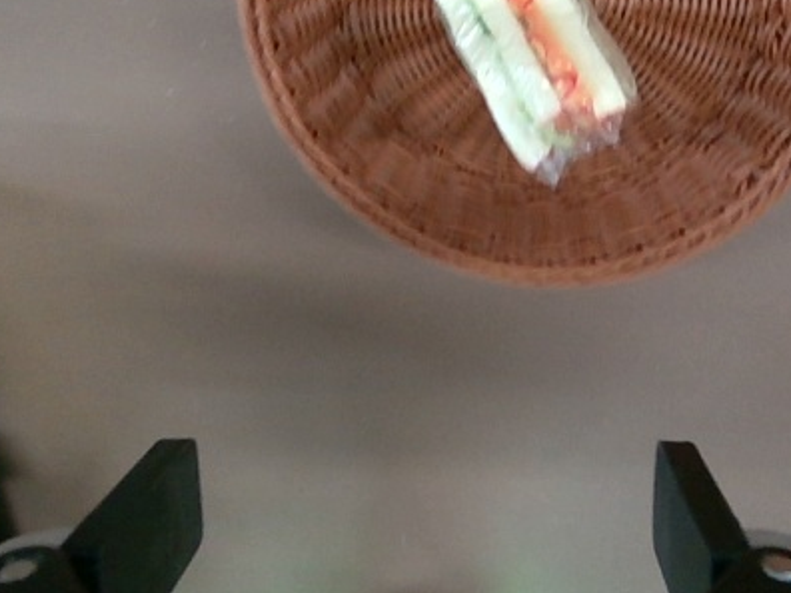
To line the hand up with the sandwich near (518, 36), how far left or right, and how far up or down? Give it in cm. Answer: 2.4 centimeters right, 9.3 centimeters up.
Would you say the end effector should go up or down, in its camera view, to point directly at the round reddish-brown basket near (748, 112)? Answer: Up.
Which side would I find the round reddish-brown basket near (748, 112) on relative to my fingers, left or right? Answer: Right.
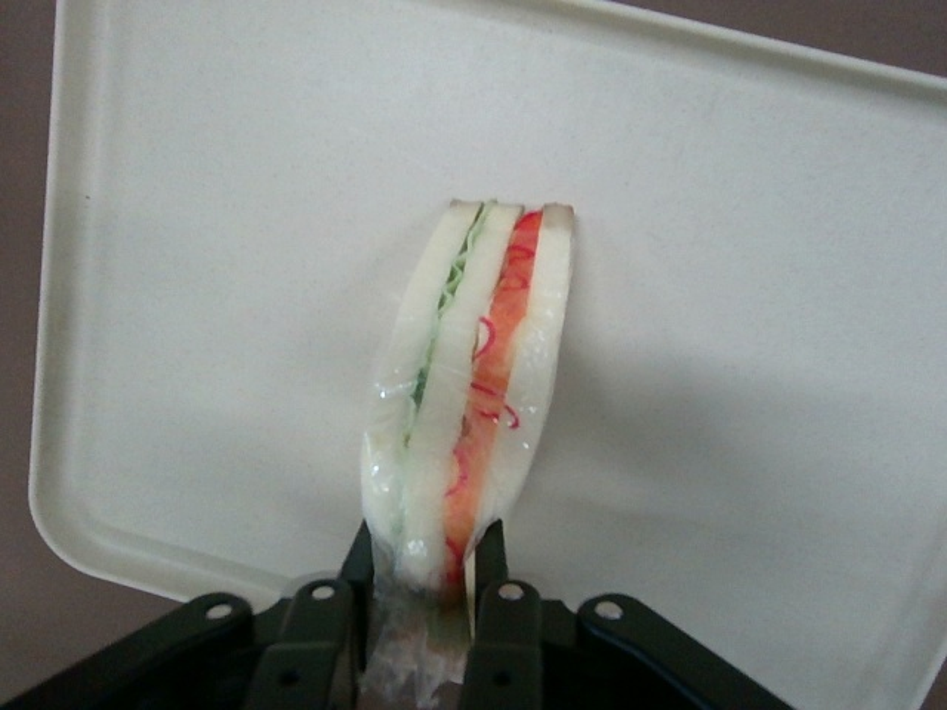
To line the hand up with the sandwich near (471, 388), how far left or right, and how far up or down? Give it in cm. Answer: 1.0 centimeters right, 4.7 centimeters up.
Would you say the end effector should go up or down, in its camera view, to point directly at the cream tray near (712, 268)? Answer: Up.
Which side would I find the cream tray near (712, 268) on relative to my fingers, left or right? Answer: Right.
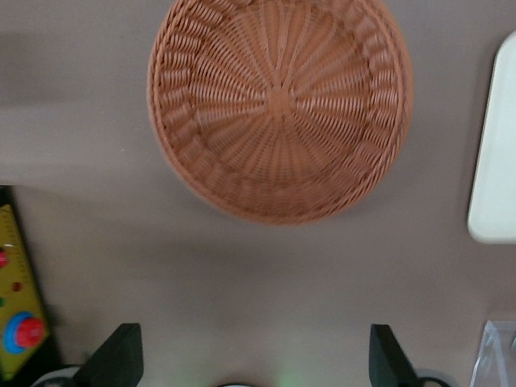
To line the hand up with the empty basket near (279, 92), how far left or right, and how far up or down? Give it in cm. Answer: 0.4 centimeters right, 13.6 centimeters up.
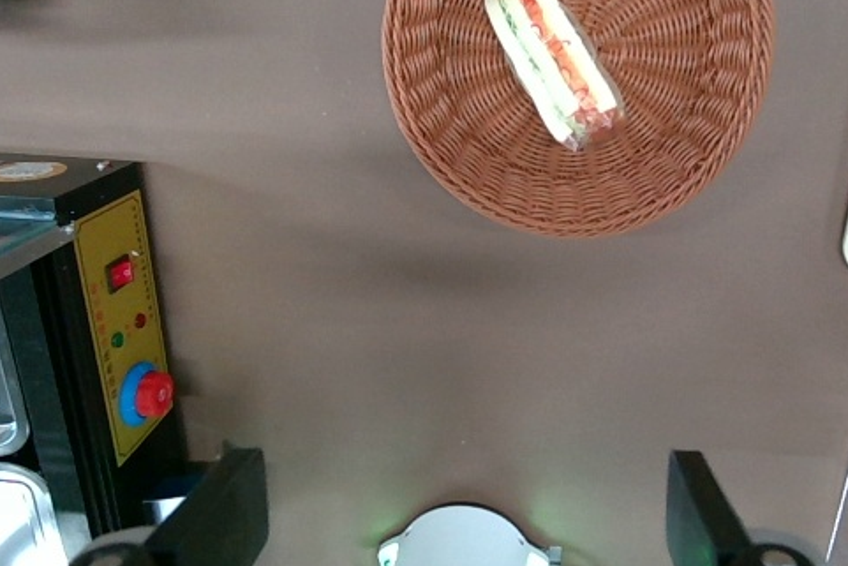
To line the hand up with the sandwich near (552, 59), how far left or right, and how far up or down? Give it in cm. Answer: 3.5 centimeters right, 12.6 centimeters up.
